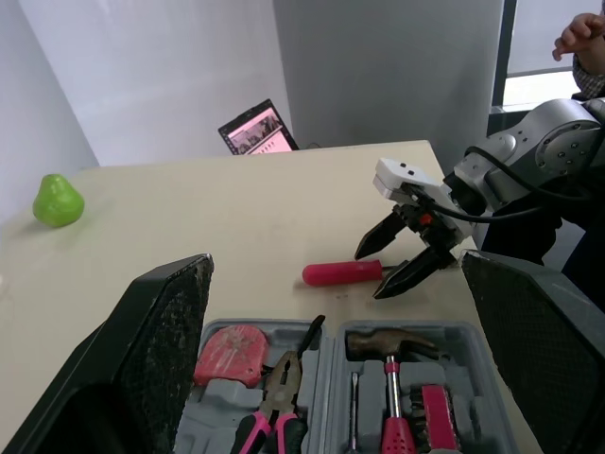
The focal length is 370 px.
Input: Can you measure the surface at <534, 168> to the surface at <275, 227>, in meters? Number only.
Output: 0.323
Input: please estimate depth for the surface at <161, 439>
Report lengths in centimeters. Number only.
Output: 6.7
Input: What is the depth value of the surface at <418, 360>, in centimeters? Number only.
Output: 29.7
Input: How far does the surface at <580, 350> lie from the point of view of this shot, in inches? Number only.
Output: 2.4
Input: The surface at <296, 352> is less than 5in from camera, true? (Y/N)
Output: N
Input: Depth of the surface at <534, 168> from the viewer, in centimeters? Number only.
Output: 30.4
